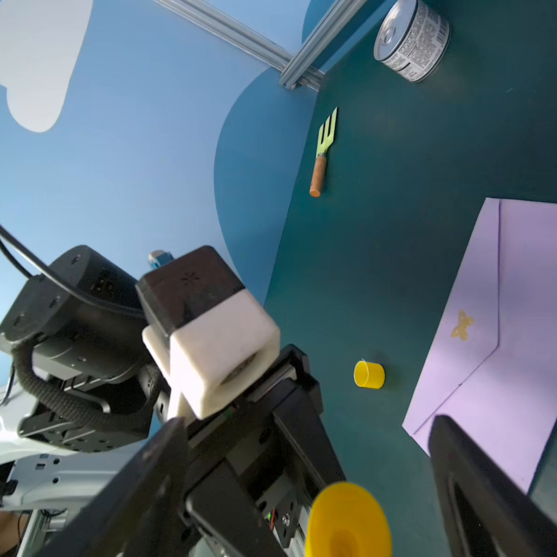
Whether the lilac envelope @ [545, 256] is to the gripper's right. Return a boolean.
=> True
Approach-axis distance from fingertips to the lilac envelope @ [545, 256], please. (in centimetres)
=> 15.0
